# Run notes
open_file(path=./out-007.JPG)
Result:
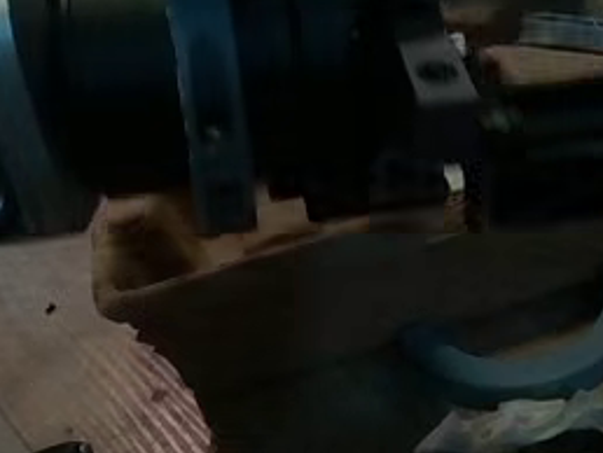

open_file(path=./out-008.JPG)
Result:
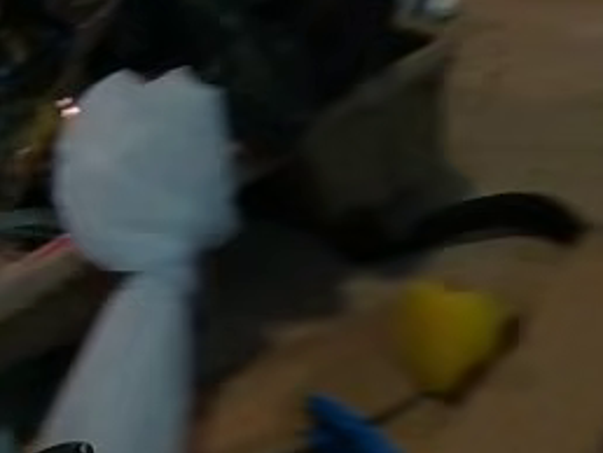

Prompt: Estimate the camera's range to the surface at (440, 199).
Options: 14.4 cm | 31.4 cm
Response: 31.4 cm

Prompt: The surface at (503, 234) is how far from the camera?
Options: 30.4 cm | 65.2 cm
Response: 30.4 cm

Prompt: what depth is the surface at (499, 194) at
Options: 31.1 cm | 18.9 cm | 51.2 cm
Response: 31.1 cm

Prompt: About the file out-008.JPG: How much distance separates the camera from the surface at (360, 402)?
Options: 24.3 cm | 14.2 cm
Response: 24.3 cm

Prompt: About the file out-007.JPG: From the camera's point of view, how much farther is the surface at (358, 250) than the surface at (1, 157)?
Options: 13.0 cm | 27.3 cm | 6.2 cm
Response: 6.2 cm

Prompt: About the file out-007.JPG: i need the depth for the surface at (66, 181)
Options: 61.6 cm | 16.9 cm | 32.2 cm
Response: 16.9 cm

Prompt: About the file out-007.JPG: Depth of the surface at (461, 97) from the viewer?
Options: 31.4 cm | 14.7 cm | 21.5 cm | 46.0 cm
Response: 14.7 cm

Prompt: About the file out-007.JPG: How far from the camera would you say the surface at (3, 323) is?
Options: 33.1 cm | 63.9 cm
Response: 33.1 cm

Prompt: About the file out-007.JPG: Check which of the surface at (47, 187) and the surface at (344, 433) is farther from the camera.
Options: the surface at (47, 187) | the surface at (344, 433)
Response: the surface at (344, 433)

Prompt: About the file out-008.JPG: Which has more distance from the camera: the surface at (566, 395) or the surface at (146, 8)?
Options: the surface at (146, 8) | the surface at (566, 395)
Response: the surface at (146, 8)

